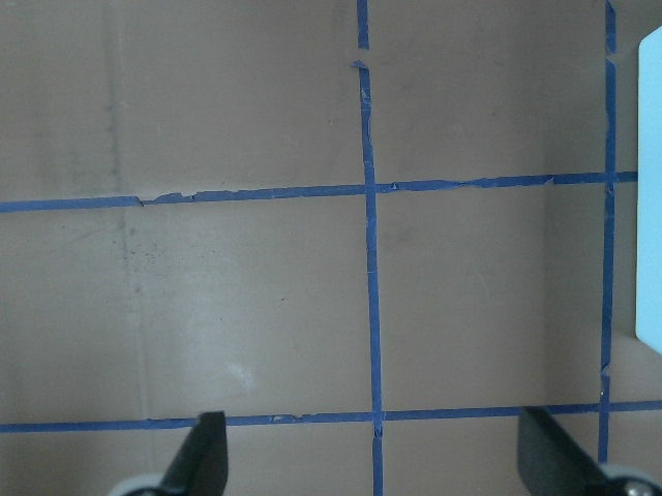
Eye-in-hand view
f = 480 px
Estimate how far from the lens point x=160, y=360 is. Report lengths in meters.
About 0.51m
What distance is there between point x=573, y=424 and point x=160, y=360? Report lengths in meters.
About 0.44m
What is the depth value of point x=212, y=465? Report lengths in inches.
About 5in
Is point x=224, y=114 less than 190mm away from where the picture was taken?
Nope
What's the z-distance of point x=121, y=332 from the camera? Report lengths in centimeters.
About 50cm
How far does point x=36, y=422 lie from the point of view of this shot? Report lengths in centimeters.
About 52cm
